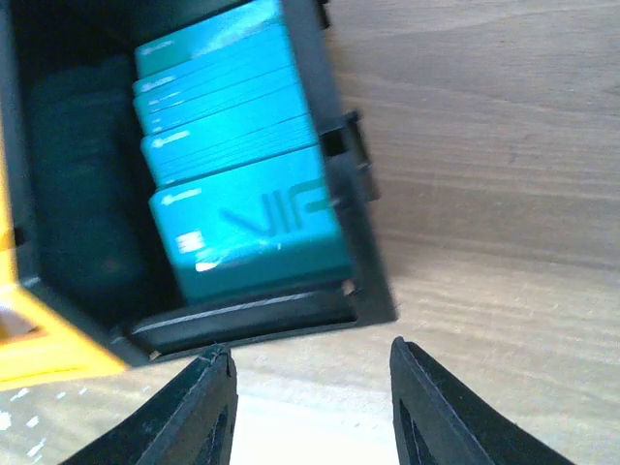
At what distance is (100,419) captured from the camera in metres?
0.206

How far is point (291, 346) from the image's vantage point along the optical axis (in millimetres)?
182

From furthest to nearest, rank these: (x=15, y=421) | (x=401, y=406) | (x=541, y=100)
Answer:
(x=15, y=421)
(x=541, y=100)
(x=401, y=406)

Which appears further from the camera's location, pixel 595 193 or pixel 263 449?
pixel 263 449

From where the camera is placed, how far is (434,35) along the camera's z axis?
0.177 metres

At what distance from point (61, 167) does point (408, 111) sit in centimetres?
15.1

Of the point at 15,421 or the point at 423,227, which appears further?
the point at 15,421

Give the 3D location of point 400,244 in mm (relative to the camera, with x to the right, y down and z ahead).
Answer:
(41, 5, 173)

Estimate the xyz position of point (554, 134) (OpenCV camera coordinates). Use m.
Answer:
(0.104, -0.043, 0.160)

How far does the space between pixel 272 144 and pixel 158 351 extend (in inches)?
4.07

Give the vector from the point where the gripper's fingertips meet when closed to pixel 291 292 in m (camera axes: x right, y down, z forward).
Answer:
(-0.008, -0.012, 0.042)

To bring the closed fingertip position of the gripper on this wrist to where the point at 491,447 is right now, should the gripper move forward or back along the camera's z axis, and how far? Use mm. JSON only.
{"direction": "back", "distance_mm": 45}

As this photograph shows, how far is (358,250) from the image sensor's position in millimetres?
123

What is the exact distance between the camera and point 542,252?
0.158 m

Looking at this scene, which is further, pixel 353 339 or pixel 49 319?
pixel 353 339

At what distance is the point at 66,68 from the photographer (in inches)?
6.52

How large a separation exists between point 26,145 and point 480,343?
19.6 centimetres

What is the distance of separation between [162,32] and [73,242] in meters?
0.123

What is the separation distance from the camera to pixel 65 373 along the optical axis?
176 mm

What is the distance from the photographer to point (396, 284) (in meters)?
0.172

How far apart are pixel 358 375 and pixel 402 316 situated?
1.33 inches

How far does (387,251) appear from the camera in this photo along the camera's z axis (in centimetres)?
17.4

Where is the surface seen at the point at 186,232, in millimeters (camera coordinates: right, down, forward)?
(-58, -1, 176)

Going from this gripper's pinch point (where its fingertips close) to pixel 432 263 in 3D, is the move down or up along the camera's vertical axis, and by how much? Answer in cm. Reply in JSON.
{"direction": "up", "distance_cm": 2.0}

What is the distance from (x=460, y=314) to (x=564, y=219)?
58 mm

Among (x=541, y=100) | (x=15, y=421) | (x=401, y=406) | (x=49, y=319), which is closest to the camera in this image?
(x=401, y=406)

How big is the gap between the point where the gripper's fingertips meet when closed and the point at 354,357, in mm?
84
